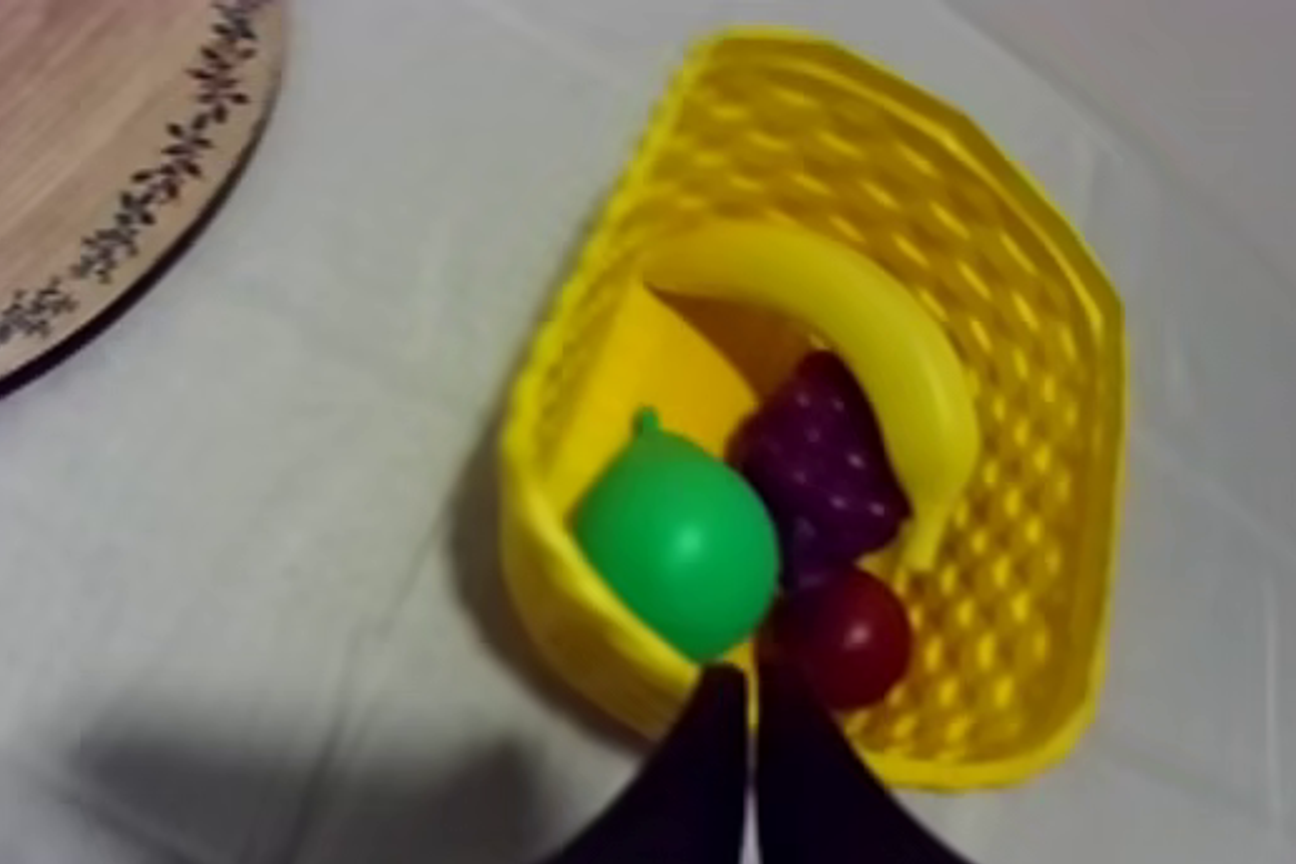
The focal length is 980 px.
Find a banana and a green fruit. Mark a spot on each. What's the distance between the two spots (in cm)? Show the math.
Banana: at (754, 264), depth ≈ 32.4 cm
Green fruit: at (671, 516), depth ≈ 26.0 cm
Offset in the image plane ≈ 8.4 cm
Depth offset = 32.4 − 26.0 = 6.4 cm
Distance = √(offset in the image plane² + depth offset²) = √(8.4² + 6.4²) = 10.6 cm
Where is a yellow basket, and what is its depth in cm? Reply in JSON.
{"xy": [794, 139], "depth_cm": 32.8}
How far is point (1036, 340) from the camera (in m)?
0.357
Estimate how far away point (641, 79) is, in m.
0.391
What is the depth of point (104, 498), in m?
0.237
